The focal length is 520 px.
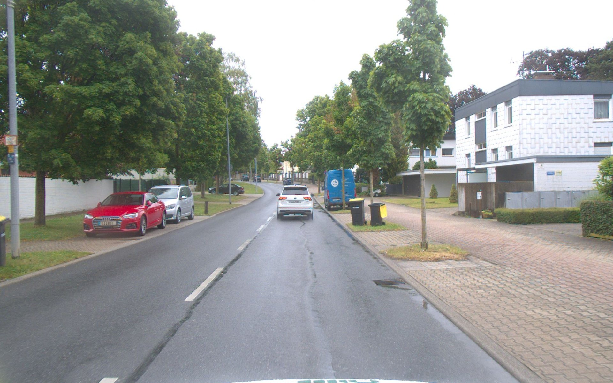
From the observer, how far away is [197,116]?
44.4 meters

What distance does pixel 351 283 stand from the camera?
8.60m

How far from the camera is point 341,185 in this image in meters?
34.1

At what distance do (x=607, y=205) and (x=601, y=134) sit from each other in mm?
21610

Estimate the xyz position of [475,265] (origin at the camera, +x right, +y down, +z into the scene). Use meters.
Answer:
(3.18, 1.42, 9.97)

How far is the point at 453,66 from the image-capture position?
476 inches

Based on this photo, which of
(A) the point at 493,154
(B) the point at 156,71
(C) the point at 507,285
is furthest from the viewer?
(A) the point at 493,154

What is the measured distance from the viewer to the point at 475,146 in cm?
3892

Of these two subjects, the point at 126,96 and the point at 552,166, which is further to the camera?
the point at 552,166

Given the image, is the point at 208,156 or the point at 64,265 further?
the point at 208,156

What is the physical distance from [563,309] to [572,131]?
92.1 feet

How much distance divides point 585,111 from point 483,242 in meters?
22.1

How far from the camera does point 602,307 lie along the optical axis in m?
6.33

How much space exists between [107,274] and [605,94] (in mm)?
31240

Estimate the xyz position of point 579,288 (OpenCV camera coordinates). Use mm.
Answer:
(3833, 1369, 7375)

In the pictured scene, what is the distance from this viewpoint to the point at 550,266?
9197mm

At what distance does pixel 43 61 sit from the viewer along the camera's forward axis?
51.5 feet

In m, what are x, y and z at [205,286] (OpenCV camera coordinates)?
(-1.70, 1.50, 8.26)

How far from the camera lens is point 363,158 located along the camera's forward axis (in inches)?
808

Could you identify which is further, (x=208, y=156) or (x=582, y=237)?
(x=208, y=156)

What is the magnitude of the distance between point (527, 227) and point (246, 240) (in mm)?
9173

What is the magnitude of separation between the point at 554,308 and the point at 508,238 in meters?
7.71

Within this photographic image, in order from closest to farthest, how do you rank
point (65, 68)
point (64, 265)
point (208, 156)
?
point (64, 265), point (65, 68), point (208, 156)
